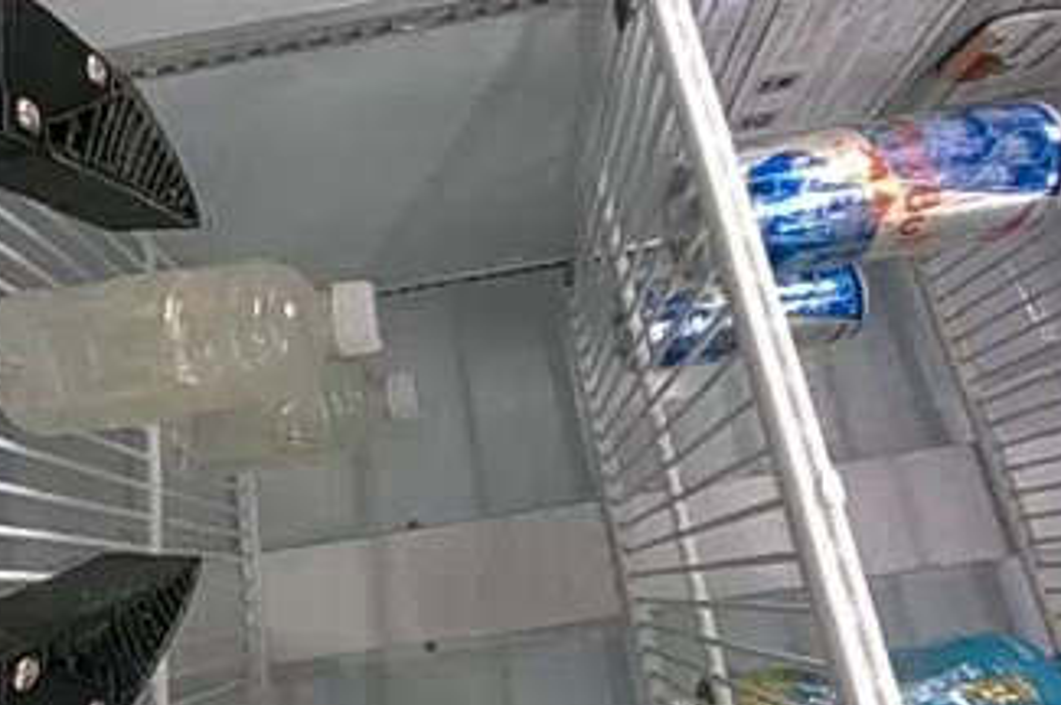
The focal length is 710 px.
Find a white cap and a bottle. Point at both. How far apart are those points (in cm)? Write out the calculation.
White cap: at (350, 295), depth ~ 28.8 cm
Bottle: at (128, 350), depth ~ 27.3 cm
Difference across the image ~ 8.7 cm
Depth difference = 28.8 - 27.3 = 1.5 cm
Total distance = sqrt(difference across the image**2 + depth difference**2) = sqrt(8.7**2 + 1.5**2) = 8.8 cm
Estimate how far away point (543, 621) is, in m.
0.521
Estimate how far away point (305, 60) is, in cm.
32.8
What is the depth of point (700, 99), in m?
0.241
